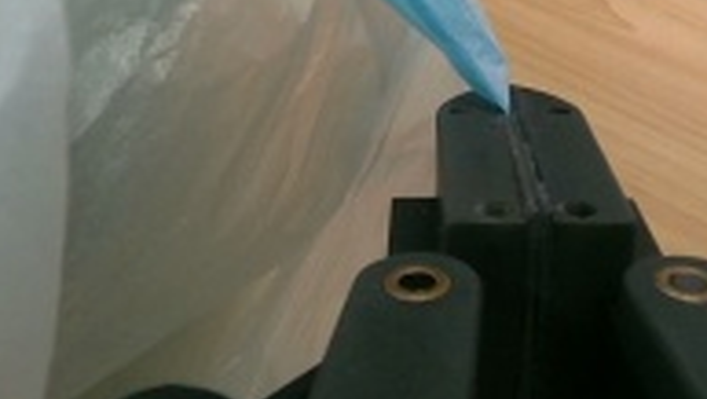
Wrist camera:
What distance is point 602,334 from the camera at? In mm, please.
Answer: 80
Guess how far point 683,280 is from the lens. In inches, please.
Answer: 3
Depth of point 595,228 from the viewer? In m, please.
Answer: 0.08
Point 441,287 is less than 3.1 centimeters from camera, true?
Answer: no
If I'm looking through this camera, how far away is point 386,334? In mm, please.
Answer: 65
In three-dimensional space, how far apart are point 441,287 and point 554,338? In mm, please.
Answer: 17
